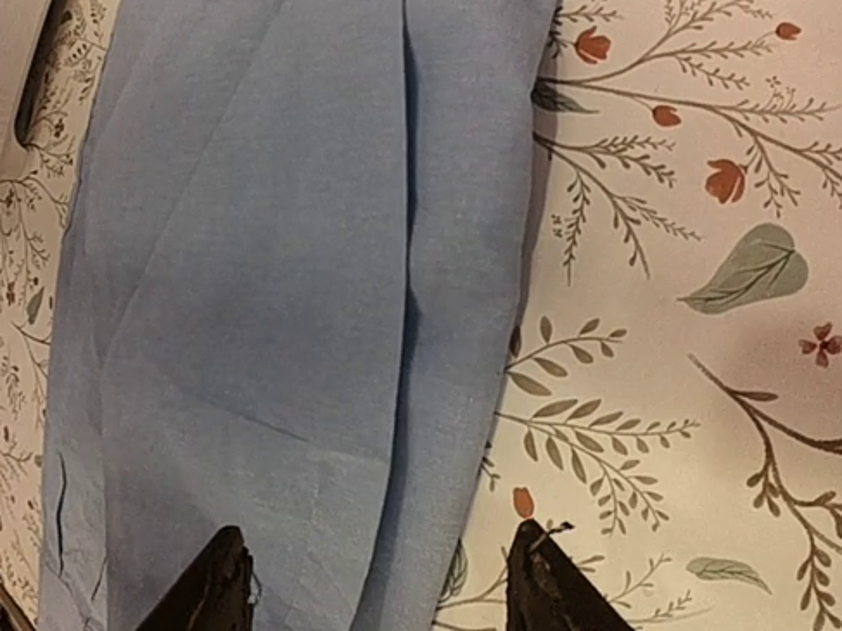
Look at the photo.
Query: In the direction the gripper is pointing, how far off is the cloth seen at (x=291, y=265)? Report lengths in cm.
Result: 10.7
Query: You're looking through the wrist camera. How would you move to aim straight at the cloth seen at (x=291, y=265)? Report lengths in cm. Positive means right and up.
Result: [-2.6, 0.2]
